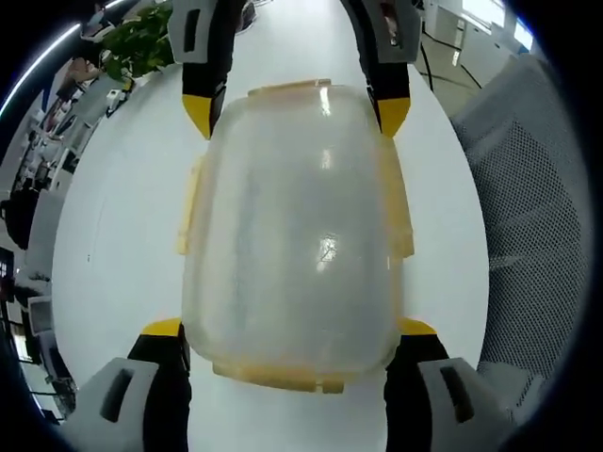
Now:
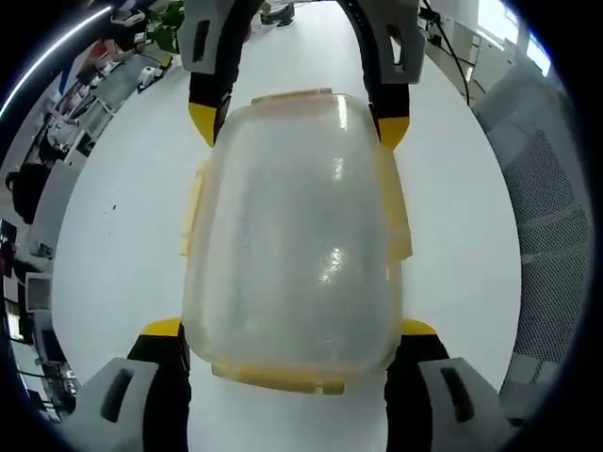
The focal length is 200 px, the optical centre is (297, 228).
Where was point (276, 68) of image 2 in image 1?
hidden
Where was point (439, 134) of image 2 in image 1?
hidden
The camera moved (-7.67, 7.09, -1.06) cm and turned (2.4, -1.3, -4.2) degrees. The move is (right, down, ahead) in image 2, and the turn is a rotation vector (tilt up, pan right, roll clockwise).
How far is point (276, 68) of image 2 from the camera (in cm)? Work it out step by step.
Match in image 1: hidden, so can't triangulate
Depth by eye ≈ 27.5 cm
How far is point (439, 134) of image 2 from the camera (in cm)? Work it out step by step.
Match in image 1: hidden, so can't triangulate
Depth by eye ≈ 17.3 cm
